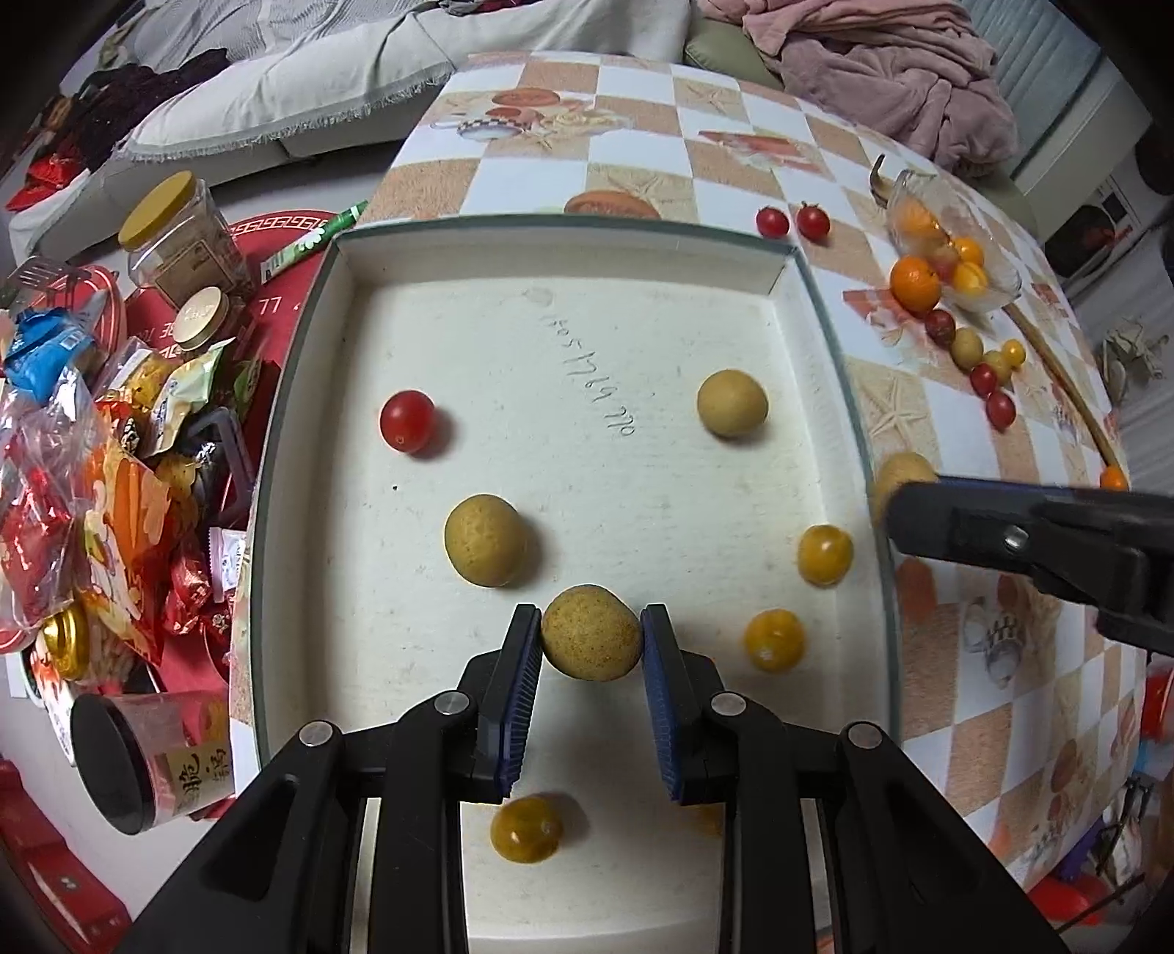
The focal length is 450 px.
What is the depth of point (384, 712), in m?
0.132
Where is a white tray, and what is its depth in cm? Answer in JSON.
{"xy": [365, 621], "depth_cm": 13.9}
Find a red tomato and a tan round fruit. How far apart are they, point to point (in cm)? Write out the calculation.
Red tomato: pixel (409, 415), depth ≈ 14.2 cm
Tan round fruit: pixel (588, 630), depth ≈ 10.5 cm
Offset in the image plane ≈ 8.5 cm
Depth offset = 14.2 - 10.5 = 3.7 cm
Distance = sqrt(offset in the image plane^2 + depth offset^2) = sqrt(8.5^2 + 3.7^2) = 9.3 cm
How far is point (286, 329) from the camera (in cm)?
38.2
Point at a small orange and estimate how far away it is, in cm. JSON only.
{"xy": [915, 286], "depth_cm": 20.0}
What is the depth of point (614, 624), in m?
0.107
